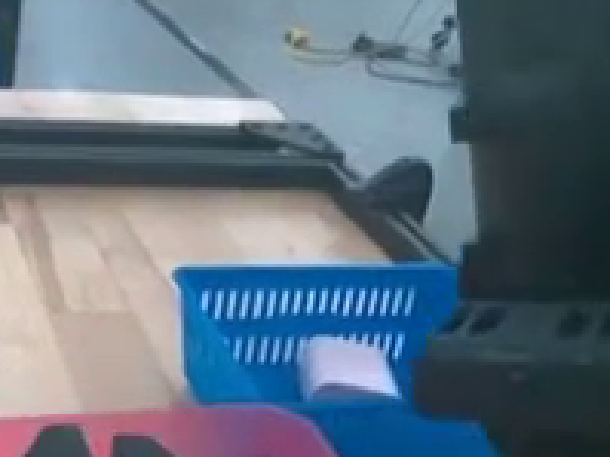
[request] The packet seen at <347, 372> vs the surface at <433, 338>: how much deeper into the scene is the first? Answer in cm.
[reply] 20.4
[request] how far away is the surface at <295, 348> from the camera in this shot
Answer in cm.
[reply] 51.8
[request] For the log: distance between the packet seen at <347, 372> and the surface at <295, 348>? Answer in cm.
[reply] 4.3
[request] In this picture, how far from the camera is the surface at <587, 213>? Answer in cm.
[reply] 31.6
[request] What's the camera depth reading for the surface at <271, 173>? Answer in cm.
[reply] 74.7
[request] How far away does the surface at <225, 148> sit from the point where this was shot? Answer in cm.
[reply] 76.5
